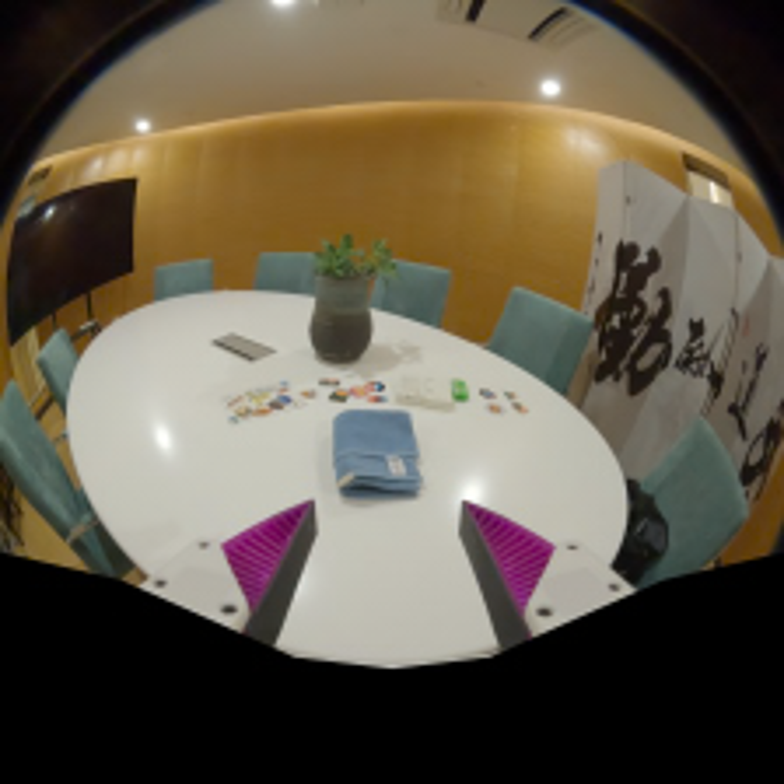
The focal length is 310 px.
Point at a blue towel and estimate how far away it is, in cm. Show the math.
Pixel: (376, 453)
Endpoints: (334, 453), (418, 453)
Span in pixels = 418 - 334 = 84 px
True span ≈ 16.6 cm
Depth = focal length · true span / span in pixels = 310 · 16.6 / 84 = 61.3 cm
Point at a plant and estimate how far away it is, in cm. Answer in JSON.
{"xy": [344, 260], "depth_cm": 80.3}
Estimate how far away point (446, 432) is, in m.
0.720
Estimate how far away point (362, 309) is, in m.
0.909
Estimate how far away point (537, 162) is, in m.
1.860
